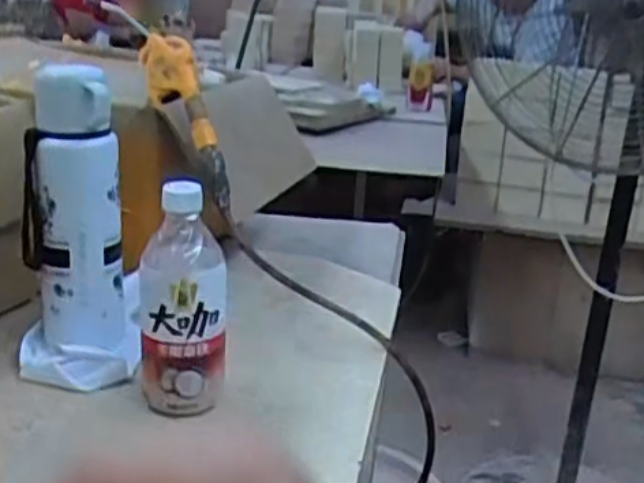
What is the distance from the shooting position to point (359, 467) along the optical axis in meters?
0.61

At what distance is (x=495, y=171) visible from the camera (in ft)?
7.38

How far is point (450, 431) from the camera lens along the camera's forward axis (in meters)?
1.88

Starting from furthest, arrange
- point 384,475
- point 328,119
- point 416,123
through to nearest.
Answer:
1. point 416,123
2. point 328,119
3. point 384,475

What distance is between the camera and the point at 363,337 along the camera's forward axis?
2.574 feet

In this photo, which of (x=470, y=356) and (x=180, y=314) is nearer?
(x=180, y=314)

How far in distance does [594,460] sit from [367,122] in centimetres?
94.8

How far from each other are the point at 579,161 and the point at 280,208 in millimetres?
685

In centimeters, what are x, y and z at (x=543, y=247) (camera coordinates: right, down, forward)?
(59.2, 1.6, 217.2)

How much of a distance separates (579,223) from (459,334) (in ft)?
1.53

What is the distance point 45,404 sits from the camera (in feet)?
2.18

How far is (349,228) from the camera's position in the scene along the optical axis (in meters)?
1.11

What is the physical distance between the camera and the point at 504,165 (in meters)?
2.21

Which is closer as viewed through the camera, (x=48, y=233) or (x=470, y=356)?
(x=48, y=233)

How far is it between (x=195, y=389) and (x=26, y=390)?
0.14 m

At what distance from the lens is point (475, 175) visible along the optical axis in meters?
2.25

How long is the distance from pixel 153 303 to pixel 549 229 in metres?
1.69

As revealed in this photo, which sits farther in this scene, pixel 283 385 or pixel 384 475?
pixel 384 475

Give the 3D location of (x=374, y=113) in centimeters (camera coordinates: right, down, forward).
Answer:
(13.4, -32.5, 207.8)

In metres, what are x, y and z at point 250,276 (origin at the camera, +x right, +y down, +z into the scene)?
(-0.077, 0.037, 0.877)

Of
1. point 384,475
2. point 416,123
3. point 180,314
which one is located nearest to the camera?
point 180,314

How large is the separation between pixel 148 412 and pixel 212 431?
0.06 m

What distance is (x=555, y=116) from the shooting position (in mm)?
1615
